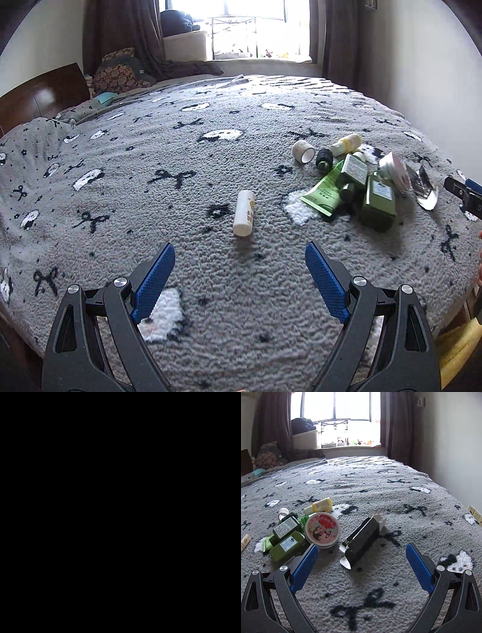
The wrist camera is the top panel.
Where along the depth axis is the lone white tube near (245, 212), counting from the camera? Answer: 7.5 inches
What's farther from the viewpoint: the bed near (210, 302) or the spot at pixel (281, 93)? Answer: The spot at pixel (281, 93)
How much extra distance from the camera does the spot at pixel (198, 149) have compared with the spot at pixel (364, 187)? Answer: 5.5 inches
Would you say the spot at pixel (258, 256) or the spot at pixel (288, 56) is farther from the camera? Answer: The spot at pixel (288, 56)
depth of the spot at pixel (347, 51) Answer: 42.0 inches
